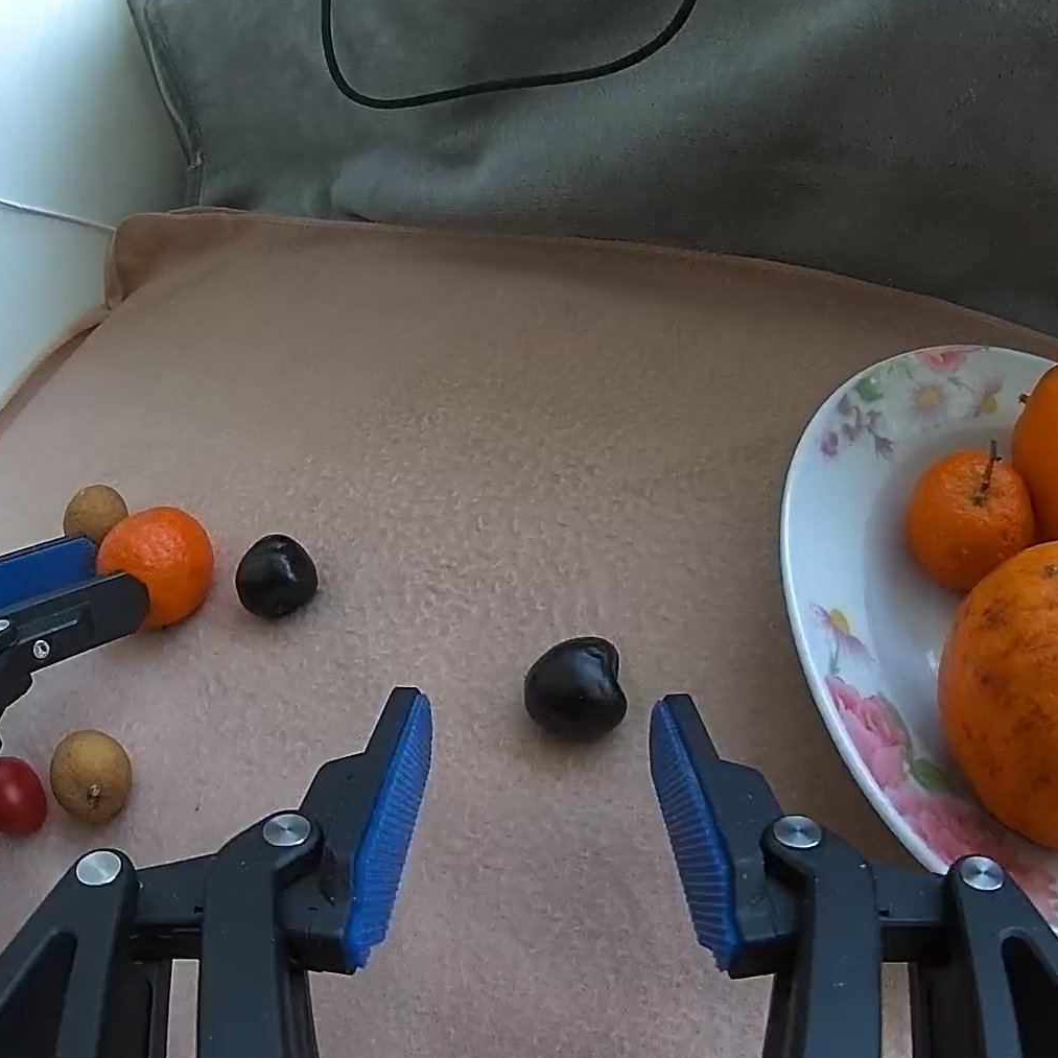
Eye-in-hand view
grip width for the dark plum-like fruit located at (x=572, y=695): 0.9 inches
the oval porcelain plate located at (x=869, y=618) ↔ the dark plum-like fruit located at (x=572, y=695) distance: 2.9 inches
